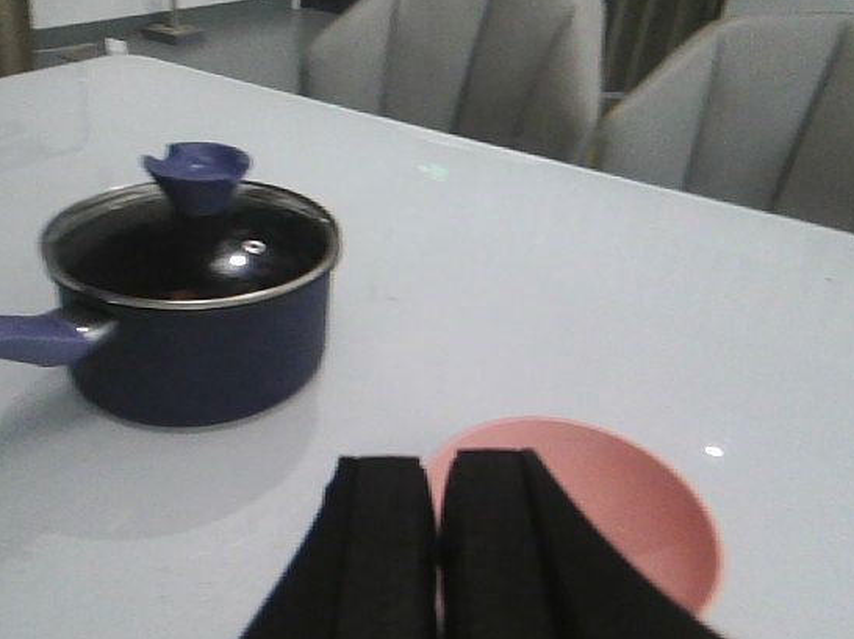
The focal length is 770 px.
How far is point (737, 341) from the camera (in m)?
0.593
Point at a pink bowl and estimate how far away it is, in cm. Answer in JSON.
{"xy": [640, 505], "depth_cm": 37.3}
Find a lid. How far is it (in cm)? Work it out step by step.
Location: (108, 263)
Edge pixels: (47, 227), (335, 227)
Size in the image = 335 − 47 = 288 px
Real size ≈ 16.9 cm
Distance from the camera = focal length × real size / size in the image = 770 × 16.9 / 288 = 45.2 cm
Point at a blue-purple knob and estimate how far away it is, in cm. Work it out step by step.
Location: (199, 174)
Edge pixels: (154, 179), (241, 179)
Size in the image = 241 − 154 = 87 px
Real size ≈ 4.7 cm
Distance from the camera = focal length × real size / size in the image = 770 × 4.7 / 87 = 41.6 cm
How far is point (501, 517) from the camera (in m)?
0.094
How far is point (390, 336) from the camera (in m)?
0.548
